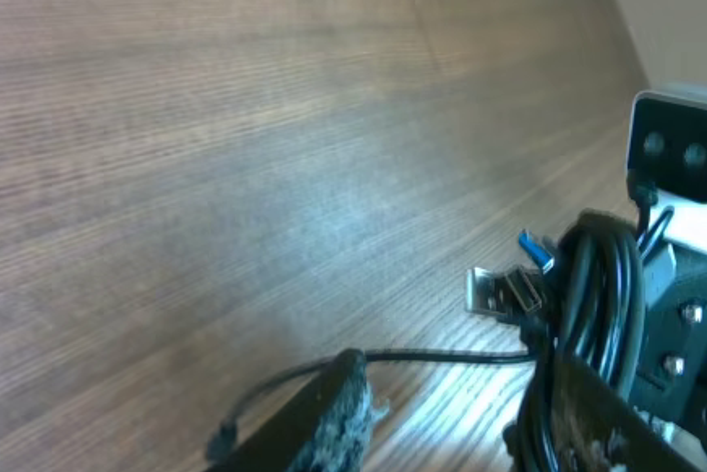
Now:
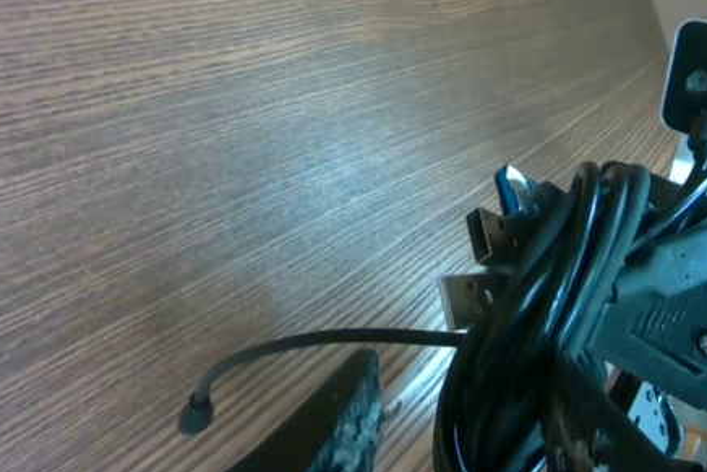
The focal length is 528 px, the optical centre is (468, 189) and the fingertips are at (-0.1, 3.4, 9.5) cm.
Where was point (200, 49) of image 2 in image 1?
[232, 111]
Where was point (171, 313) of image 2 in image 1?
[204, 345]
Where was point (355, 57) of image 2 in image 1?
[365, 114]
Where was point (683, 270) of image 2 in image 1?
[647, 300]
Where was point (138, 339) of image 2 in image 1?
[177, 368]
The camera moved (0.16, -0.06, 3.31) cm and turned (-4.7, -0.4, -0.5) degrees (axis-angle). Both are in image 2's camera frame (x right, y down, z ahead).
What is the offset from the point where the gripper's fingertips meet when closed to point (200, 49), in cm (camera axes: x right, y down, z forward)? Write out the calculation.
Same point in image 1: (232, 111)
Lens distortion: small
Corrected for the turn = (232, 111) rotated by (4.7, 0.4, 0.5) degrees = (234, 64)
Disparity in x = 234 - 200 = 34 px
Pixels from centre = 234 - 468 = -234 px
Depth = (focal length × move right - pixels from centre × move ahead) / disparity = (528 × 0.16 - (-234) × 3.31) / 34 = (84.48 - (-774.54)) / 34 = 859.02 / 34 = 25.3 cm
Right of the camera ≈ -13.0 cm
Down from the camera ≈ -6.8 cm
Offset = (right, down, depth) - fingertips = (-13.0, -6.8, 25.3) - (-0.1, 3.4, 9.5) = (-12.9, -10.2, 15.8) cm
If I closed now, would that point be between the fingertips? no
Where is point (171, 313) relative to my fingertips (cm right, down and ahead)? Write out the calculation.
Same point in image 1: (204, 345)
Lens distortion: small
Corrected for the turn = (204, 345) rotated by (4.7, 0.4, 0.5) degrees = (213, 296)
Disparity in x = 213 - 171 = 42 px
Pixels from centre = 213 - 468 = -255 px
Depth = (focal length × move right - pixels from centre × move ahead) / disparity = (528 × 0.16 - (-255) × 3.31) / 42 = (84.48 - (-844.05)) / 42 = 928.53 / 42 = 22.1 cm
Right of the camera ≈ -12.6 cm
Down from the camera ≈ 5.3 cm
Offset = (right, down, depth) - fingertips = (-12.6, 5.3, 22.1) - (-0.1, 3.4, 9.5) = (-12.5, 1.9, 12.6) cm
If I closed now, would that point be between the fingertips? no
